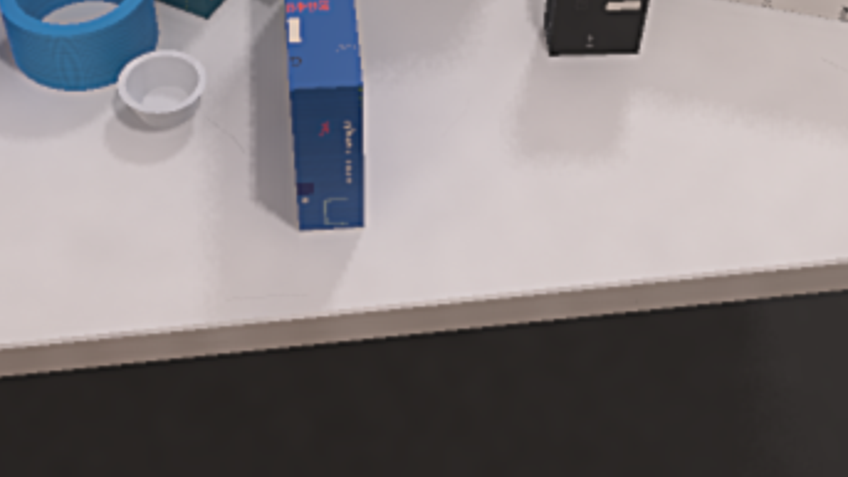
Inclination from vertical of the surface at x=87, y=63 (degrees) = 0
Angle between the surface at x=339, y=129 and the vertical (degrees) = 0
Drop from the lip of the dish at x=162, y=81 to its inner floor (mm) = 19
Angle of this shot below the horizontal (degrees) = 51
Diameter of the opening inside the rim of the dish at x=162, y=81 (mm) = 45
